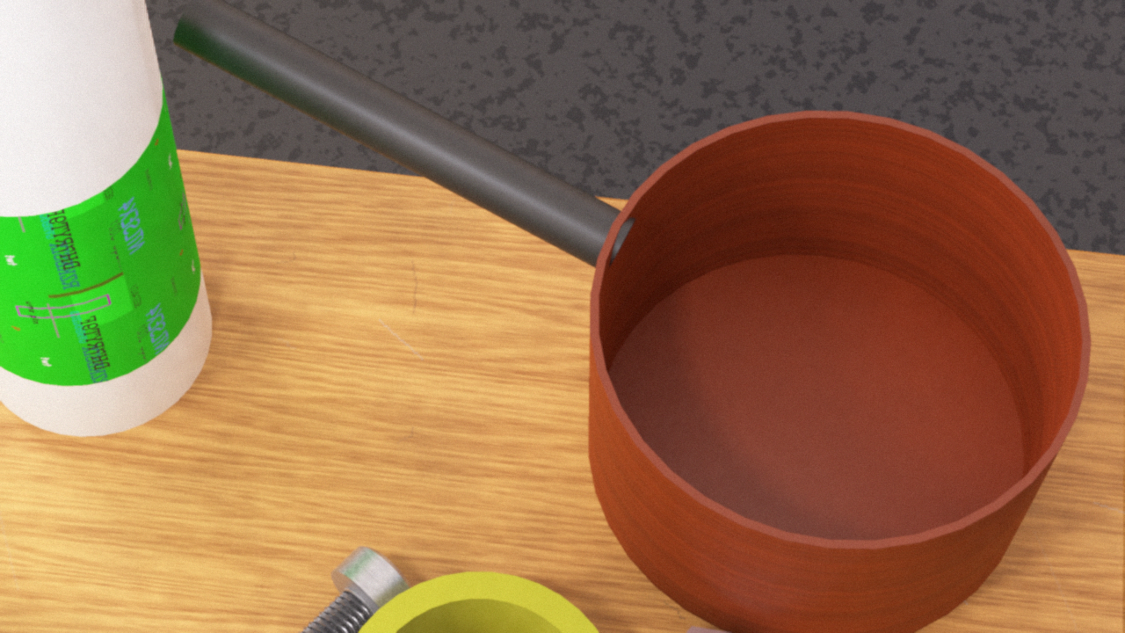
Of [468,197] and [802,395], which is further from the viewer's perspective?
[802,395]

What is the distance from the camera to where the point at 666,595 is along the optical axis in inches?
34.34

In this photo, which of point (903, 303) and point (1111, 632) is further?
point (903, 303)

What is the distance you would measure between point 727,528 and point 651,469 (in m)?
0.032

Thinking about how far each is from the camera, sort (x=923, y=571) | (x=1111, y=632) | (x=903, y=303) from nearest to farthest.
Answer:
(x=923, y=571) < (x=1111, y=632) < (x=903, y=303)

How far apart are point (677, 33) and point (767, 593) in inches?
43.42

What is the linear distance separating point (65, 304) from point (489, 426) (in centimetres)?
17.2

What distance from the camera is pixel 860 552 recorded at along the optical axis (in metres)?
0.782

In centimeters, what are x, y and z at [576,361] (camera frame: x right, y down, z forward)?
(0.5, 1.7, 91.8)

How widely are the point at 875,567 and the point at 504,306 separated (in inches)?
7.99

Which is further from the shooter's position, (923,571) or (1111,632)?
(1111,632)

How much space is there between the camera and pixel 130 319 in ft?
2.751

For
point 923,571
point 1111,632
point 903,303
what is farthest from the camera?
point 903,303

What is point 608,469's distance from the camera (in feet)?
2.778

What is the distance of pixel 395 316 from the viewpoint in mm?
926

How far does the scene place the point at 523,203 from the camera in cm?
83.7

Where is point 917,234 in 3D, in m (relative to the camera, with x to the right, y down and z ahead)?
(0.133, -0.031, 0.906)

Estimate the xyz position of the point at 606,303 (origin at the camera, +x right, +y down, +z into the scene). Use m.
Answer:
(0.015, -0.005, 0.857)

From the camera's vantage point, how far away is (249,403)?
0.907 meters

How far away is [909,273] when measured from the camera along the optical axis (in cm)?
92.9

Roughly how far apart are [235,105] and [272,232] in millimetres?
914

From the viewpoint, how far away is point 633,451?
80.3 cm

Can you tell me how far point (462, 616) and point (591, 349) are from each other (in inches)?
4.05
